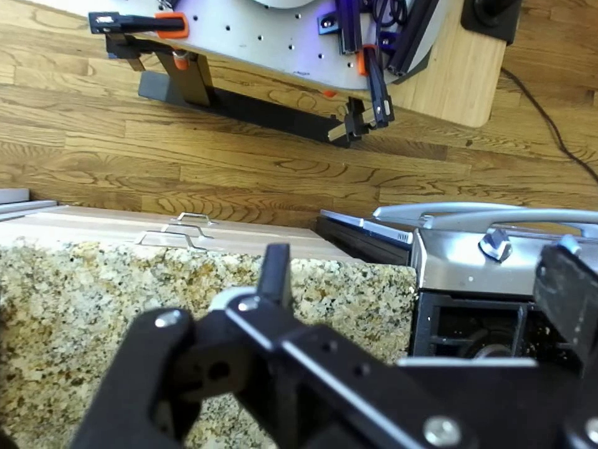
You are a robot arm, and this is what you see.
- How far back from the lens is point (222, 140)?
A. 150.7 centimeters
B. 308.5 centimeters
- A.
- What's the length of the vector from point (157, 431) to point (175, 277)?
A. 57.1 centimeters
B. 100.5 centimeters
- A.
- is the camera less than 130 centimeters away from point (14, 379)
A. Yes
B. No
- A.
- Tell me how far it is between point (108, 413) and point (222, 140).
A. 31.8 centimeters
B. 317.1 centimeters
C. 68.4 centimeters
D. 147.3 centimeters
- D.
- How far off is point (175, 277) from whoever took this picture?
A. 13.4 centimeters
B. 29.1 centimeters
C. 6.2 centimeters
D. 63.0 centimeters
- D.
